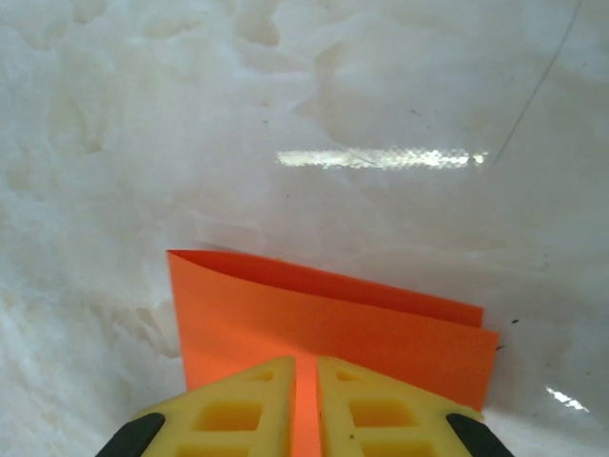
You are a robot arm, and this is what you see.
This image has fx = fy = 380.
Looking at this photo, is the spot at pixel (94, 176) farther from the camera than the spot at pixel (177, 70)? Yes or no?
Answer:
Yes.
For my depth test, please say which of the spot at pixel (282, 433) and the spot at pixel (259, 14) is the farther object.
Answer:
spot at pixel (259, 14)
What distance is there between the spot at pixel (177, 70) and the spot at pixel (279, 110) (centimetres)? Number only.
Answer:
3.9
Let me know the depth of the spot at pixel (147, 104). Measure in centimetres. Number only.
Answer:
12.2
Measure the straight-line distance from the spot at pixel (147, 104) to the spot at pixel (259, 14). Measure in centimetres. Number only.
Answer:
5.0
